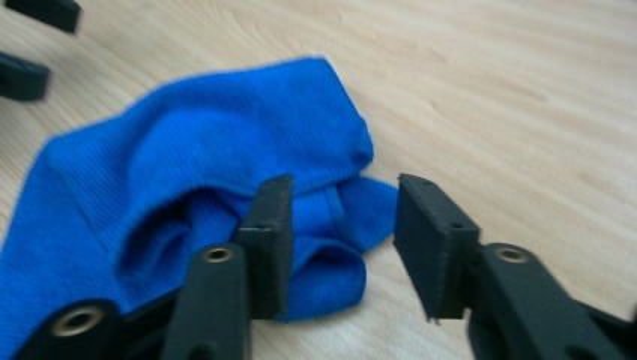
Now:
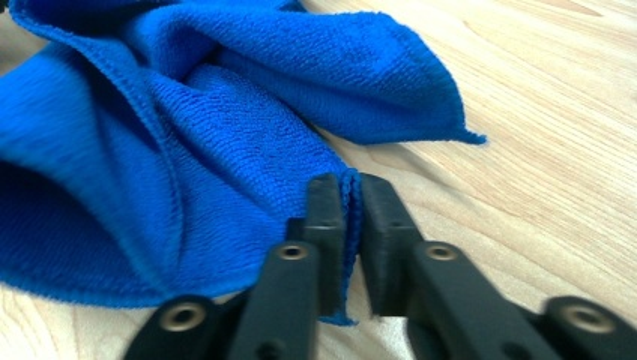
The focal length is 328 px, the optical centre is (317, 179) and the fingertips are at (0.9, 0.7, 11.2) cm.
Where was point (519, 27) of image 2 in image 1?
[479, 109]
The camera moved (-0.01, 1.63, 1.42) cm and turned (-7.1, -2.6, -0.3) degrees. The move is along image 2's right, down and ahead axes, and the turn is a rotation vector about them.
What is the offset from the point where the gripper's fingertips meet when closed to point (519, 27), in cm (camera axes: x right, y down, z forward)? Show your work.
Match in image 1: (479, 109)
Lens distortion: small
Corrected for the turn = (479, 109) rotated by (7.1, 2.6, 0.3) degrees = (505, 64)
Parallax in y = 64 − 27 = 37 px
Pixels from centre = 64 − 179 = -115 px
Depth = (focal length × move down − pixels from centre × move ahead) ÷ parallax = (328 × 1.63 − (-115) × 1.42) ÷ 37 = (534.64 − (-163.3)) ÷ 37 = 697.94 ÷ 37 = 18.9 cm
Right of the camera ≈ 11.7 cm
Down from the camera ≈ -8.9 cm
From the fingertips = (right, down, depth) − fingertips = (11.7, -8.9, 18.9) − (0.9, 0.7, 11.2) = (10.8, -9.6, 7.7) cm
Is that point where the fingertips would close? no
